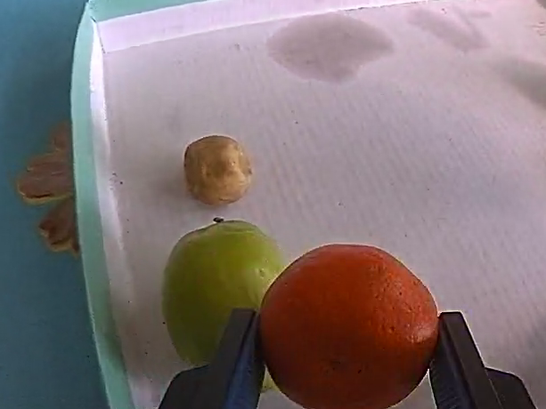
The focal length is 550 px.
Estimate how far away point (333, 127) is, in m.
0.225
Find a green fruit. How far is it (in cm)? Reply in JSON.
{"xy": [220, 269], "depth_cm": 14.1}
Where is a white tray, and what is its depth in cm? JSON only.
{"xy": [412, 105], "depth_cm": 23.7}
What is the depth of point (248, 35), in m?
0.257
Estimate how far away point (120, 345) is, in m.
0.148
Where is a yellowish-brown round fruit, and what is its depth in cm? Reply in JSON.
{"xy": [215, 161], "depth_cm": 18.2}
